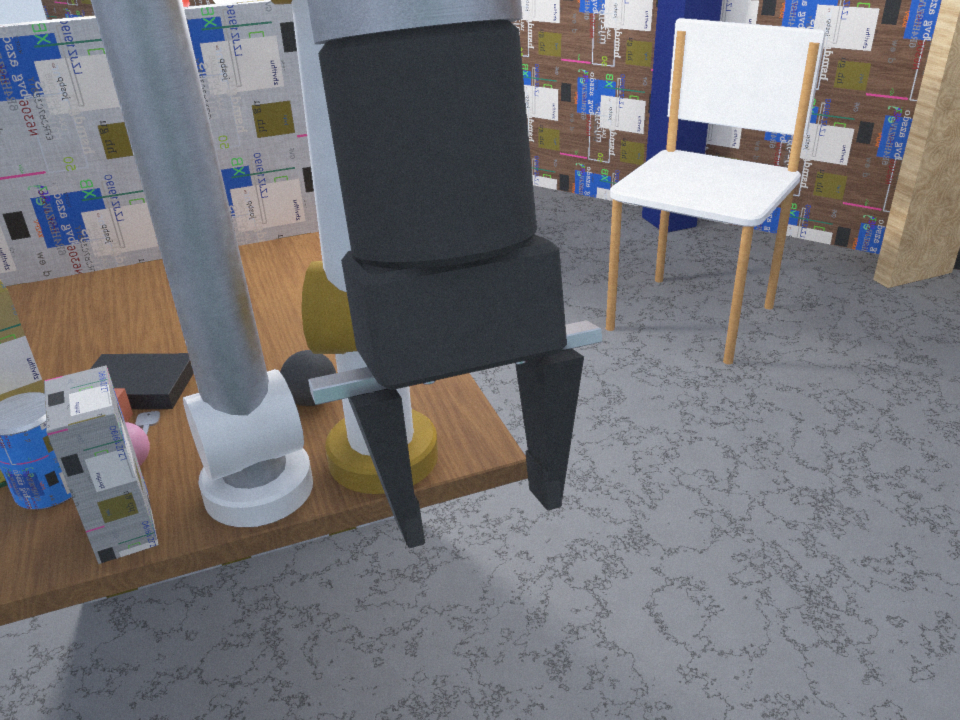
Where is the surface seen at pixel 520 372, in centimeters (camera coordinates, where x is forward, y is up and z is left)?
(33.3, -0.5, -1.6)

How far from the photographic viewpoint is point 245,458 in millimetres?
839

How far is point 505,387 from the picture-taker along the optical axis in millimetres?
2365

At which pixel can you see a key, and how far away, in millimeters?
(147,420), 1035 millimeters

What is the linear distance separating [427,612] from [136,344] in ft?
2.71

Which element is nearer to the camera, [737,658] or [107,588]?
[107,588]

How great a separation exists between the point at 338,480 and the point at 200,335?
0.763 feet

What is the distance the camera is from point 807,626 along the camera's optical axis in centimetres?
163.2

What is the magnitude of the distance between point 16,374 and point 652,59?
2702 millimetres

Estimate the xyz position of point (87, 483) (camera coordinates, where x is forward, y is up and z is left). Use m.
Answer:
(0.787, -0.117, 0.371)

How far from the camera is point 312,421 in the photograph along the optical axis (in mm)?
1027

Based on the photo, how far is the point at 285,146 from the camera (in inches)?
55.89

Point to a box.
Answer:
(99, 463)

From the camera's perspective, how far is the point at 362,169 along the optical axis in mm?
264

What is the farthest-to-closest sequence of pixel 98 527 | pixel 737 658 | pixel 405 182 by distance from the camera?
1. pixel 737 658
2. pixel 98 527
3. pixel 405 182

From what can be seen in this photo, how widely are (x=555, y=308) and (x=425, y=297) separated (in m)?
0.05

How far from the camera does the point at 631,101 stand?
324.9 cm

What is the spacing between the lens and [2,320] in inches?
37.59

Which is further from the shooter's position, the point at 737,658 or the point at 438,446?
the point at 737,658
